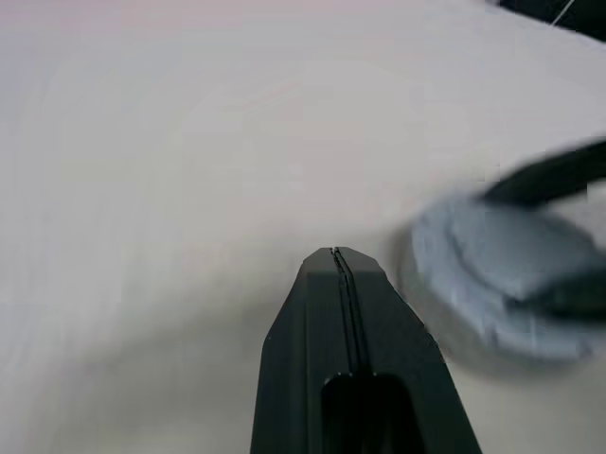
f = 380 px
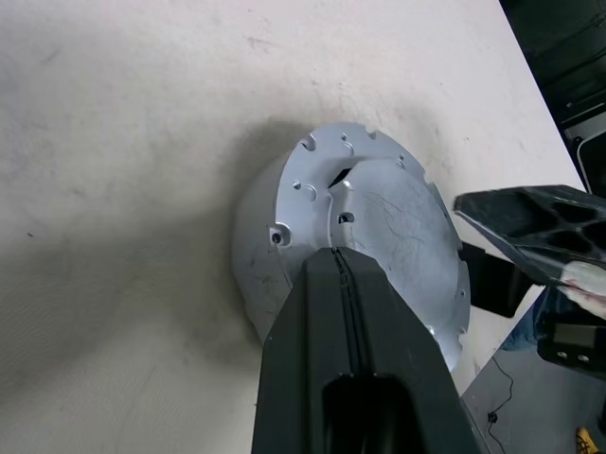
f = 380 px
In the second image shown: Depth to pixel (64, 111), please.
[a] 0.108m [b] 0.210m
a
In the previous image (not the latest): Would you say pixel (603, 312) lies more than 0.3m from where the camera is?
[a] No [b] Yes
a
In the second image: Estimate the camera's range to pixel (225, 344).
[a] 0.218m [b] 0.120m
b
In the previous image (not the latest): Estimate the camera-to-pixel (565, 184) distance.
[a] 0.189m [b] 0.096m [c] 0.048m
a
